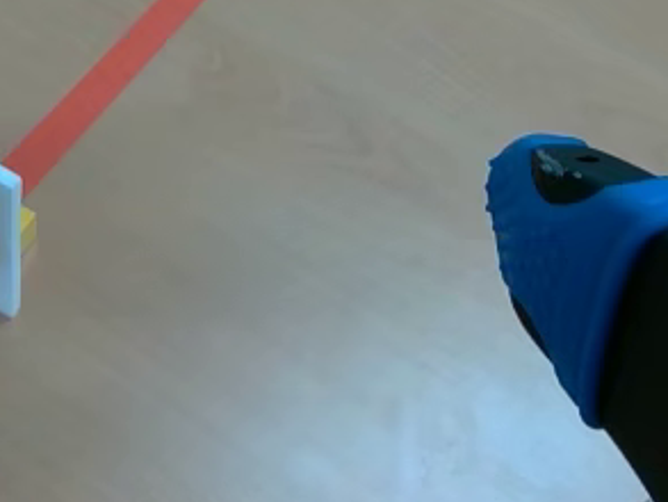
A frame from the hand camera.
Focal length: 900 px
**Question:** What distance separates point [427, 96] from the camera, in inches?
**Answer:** 18.3 inches

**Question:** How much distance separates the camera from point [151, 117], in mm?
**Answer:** 419 millimetres

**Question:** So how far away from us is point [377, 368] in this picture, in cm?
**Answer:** 38.7 centimetres

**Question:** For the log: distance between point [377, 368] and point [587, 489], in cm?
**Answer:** 9.8 centimetres

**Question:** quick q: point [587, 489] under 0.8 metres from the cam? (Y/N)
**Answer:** Y

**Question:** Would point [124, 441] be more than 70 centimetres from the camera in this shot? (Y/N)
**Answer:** N

